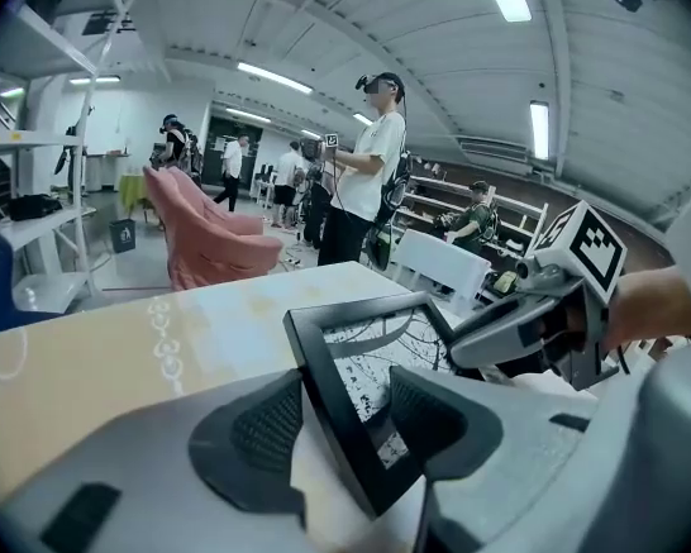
Operator: How far are the pink armchair at <214, 233> and the surface at <191, 242> from each other? Reply in plain English.
Robot: The surface at <191, 242> lies at a distance from the pink armchair at <214, 233> of about 0.12 meters.
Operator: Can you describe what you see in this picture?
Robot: My gripper is at a black-framed picture by a light table, with an armchair, shelves and several people, some wearing headsets, in a large room behind it.
Operator: Give an estimate of the distance between the surface at <265, 153> and the surface at <442, 270>. Reply in plain English.
Robot: The straight-line distance between the surface at <265, 153> and the surface at <442, 270> is 6.49 meters.
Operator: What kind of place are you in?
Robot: A large indoor workshop-like room
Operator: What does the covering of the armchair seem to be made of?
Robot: The armchair's covering seems to be made of fabric.
